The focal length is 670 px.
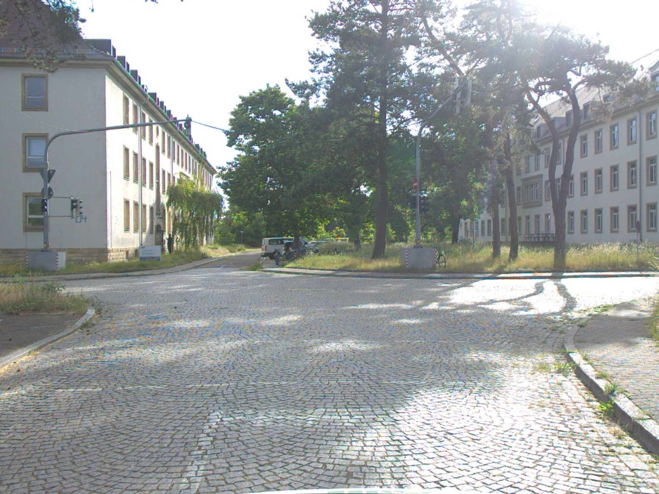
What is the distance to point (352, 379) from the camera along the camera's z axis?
7.27 m

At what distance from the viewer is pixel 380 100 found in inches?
1346

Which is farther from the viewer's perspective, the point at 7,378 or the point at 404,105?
the point at 404,105

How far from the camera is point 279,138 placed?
54.0 meters

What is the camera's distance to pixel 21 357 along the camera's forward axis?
9261 mm

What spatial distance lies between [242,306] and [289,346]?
20.0ft

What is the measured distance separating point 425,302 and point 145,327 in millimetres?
7247

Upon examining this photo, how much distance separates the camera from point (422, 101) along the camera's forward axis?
1359 inches

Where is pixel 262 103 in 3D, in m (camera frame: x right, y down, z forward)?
(-5.17, -10.58, 51.60)

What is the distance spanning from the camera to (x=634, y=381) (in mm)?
6866

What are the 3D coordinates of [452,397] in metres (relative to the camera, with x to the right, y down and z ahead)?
(1.23, 1.43, 6.62)

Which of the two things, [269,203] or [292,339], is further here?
[269,203]

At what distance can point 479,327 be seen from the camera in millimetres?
11665

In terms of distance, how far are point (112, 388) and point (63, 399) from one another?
1.63ft

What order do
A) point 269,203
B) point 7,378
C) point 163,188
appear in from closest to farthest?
point 7,378 < point 269,203 < point 163,188

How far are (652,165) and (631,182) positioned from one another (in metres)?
3.71

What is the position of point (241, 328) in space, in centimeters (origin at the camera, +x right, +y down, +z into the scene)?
(-153, 135, 1162)

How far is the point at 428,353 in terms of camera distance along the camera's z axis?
352 inches

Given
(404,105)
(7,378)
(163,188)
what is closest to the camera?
(7,378)

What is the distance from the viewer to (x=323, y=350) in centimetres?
910

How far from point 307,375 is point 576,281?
18607 mm

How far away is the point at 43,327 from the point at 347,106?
25.0m
